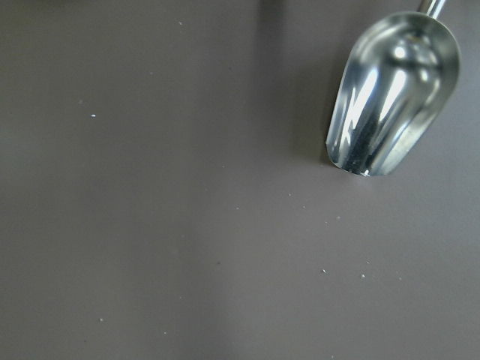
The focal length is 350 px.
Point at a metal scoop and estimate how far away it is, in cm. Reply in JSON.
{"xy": [399, 80], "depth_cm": 31.8}
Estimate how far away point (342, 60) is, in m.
0.343
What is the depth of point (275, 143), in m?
0.345
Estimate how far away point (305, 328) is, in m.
0.348
